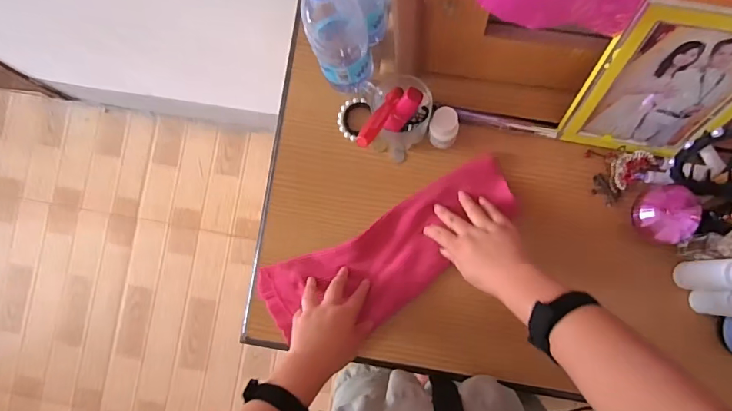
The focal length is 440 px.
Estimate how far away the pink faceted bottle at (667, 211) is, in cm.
56.2
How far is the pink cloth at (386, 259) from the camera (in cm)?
58.4
